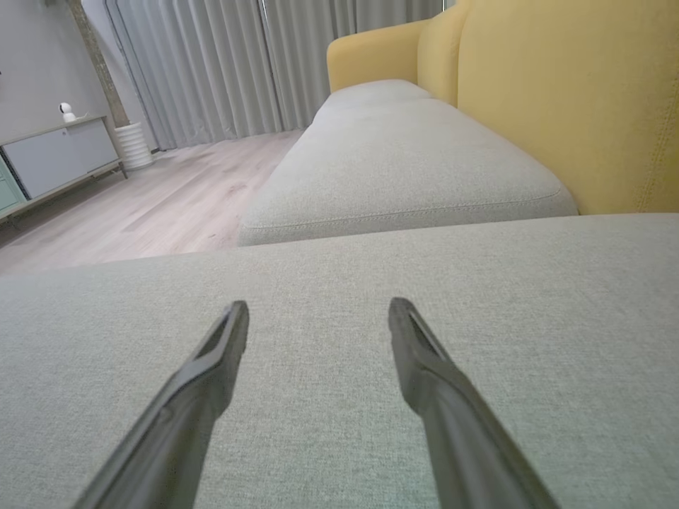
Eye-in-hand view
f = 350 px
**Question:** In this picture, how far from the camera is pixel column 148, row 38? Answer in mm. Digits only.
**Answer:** 3238

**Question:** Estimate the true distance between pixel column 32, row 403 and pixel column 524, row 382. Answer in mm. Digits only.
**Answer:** 315

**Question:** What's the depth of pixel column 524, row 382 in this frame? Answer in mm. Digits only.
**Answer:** 191

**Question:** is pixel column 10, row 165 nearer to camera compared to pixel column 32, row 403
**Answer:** no

